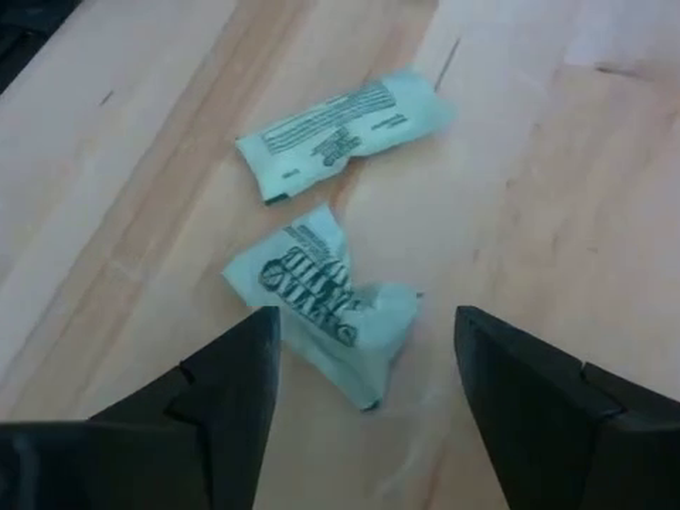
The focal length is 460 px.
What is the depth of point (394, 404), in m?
0.109
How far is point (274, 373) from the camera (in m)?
0.097
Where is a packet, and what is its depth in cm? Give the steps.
Location: (383, 115)
Endpoints: (254, 172), (435, 93)
Span in pixels = √((435 − 254)² + (172 − 93)²) = 197 px
True span ≈ 6.2 cm
Depth = focal length × true span / span in pixels = 460 × 6.2 / 197 = 14.5 cm
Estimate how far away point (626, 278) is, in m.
0.116
